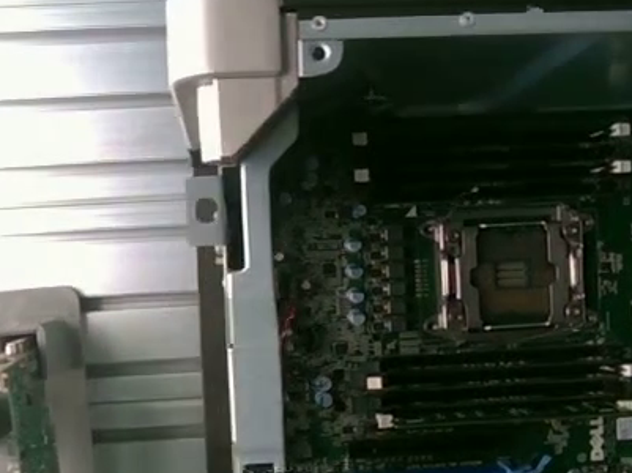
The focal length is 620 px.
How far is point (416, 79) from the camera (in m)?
0.285
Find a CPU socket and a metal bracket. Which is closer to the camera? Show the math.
CPU socket: pixel (509, 262), depth: about 35.6 cm
Metal bracket: pixel (205, 191), depth: about 21.8 cm
Compare the depths: 21.8 < 35.6
Closer: metal bracket
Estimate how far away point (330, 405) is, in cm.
35.6
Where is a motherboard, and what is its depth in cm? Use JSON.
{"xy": [513, 331], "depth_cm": 35.7}
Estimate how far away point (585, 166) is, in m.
0.354
